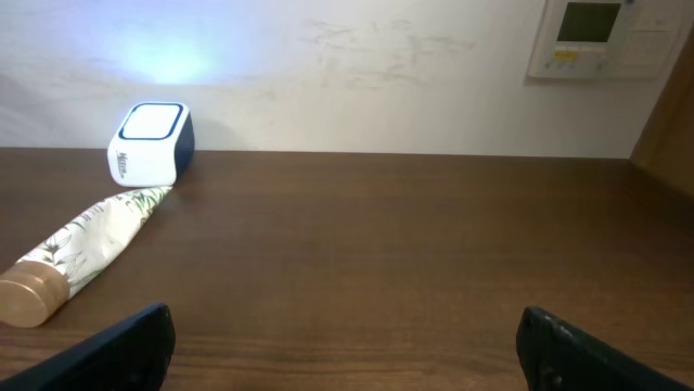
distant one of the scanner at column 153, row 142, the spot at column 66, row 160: the spot at column 66, row 160
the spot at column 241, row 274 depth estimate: 13.9 inches
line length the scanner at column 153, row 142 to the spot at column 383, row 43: 14.4 inches
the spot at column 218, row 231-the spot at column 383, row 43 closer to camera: the spot at column 218, row 231
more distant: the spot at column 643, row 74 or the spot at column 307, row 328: the spot at column 643, row 74
